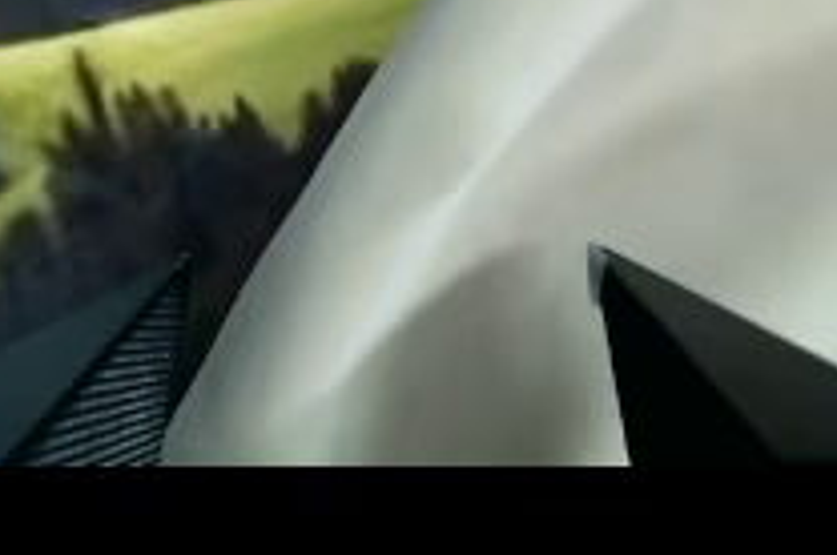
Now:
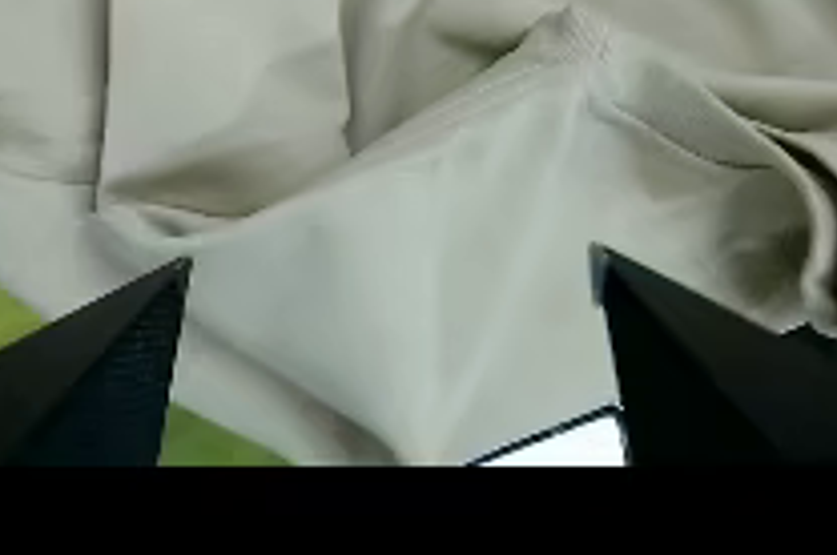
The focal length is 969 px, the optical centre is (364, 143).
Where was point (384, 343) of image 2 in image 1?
out of view
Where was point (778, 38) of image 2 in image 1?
out of view
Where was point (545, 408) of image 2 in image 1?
out of view
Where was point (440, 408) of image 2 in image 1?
out of view
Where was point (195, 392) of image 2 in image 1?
out of view
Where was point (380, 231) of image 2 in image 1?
out of view
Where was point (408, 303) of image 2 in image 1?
out of view
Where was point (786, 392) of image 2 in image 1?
on the gripper
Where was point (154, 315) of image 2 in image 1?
on the gripper
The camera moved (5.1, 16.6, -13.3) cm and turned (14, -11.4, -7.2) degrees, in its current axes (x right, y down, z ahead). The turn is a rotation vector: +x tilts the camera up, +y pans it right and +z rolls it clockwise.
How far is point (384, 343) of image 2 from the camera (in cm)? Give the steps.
In image 1: out of view, so can't triangulate
Depth by eye ≈ 29.3 cm
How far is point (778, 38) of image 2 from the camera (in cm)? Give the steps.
In image 1: out of view, so can't triangulate
Depth by eye ≈ 38.0 cm
